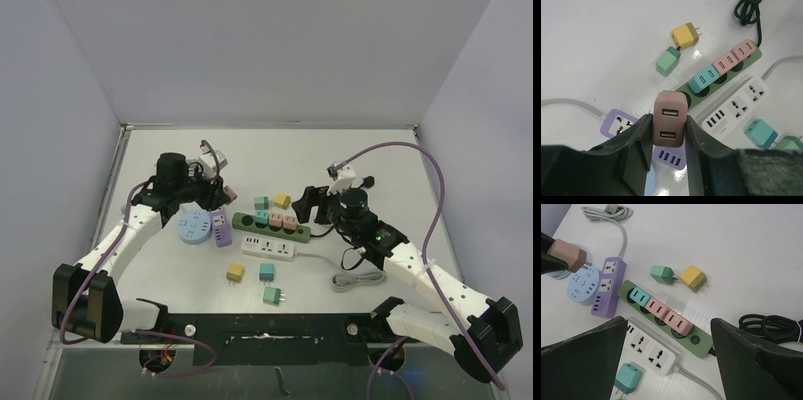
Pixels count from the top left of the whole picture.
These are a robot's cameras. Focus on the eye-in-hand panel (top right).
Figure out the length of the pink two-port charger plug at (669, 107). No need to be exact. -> Approximately 4 centimeters.
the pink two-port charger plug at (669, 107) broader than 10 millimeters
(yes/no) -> Yes.
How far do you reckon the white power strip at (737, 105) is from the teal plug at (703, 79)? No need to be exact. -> Approximately 10 centimeters.
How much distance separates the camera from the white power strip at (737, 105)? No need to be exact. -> Approximately 30 centimeters.
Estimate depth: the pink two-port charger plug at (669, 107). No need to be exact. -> Approximately 12 centimeters.
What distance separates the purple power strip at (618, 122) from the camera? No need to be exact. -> Approximately 27 centimeters.
